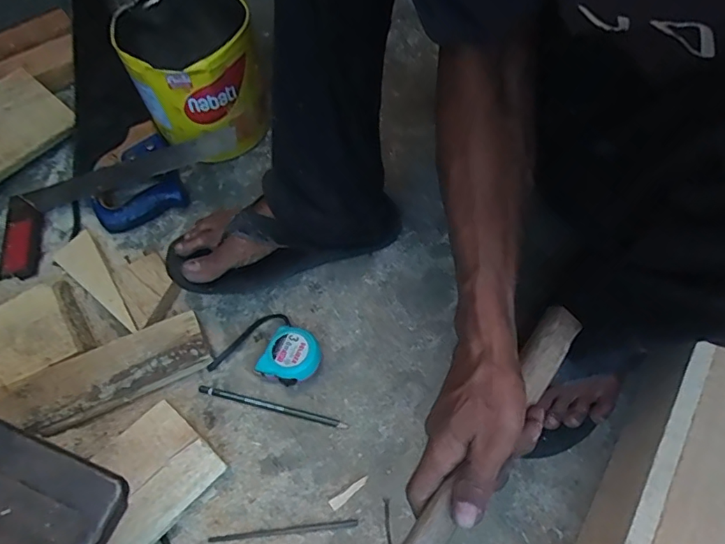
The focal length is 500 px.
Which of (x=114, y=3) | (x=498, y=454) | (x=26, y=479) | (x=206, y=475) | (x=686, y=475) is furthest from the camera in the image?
(x=114, y=3)

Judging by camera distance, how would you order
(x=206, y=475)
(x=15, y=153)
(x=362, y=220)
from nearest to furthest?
(x=206, y=475) < (x=362, y=220) < (x=15, y=153)

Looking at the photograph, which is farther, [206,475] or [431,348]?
[431,348]

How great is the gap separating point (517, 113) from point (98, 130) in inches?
22.15

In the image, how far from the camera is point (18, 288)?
572 mm

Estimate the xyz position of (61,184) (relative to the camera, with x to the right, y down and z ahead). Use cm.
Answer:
(-37.4, -10.8, 63.9)

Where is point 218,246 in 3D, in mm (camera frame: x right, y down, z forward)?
(-153, -27, 539)

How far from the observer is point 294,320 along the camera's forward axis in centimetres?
57.5

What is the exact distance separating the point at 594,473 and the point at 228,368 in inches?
15.51

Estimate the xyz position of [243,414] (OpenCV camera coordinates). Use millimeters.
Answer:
(-125, 150, 522)

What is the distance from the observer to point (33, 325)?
533 millimetres

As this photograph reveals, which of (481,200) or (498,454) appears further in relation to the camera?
(481,200)

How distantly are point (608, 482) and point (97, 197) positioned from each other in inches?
25.19

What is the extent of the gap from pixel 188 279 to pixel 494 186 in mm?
319

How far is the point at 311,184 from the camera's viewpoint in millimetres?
504

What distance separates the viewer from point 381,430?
51.7 cm

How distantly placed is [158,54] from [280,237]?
11.63 inches

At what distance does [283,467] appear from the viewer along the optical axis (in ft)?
1.64

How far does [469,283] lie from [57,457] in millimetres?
279

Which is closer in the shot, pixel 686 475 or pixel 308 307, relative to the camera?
pixel 686 475

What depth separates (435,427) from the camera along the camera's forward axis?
35.4 cm

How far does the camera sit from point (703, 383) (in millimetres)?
440

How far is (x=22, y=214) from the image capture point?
61.8 cm
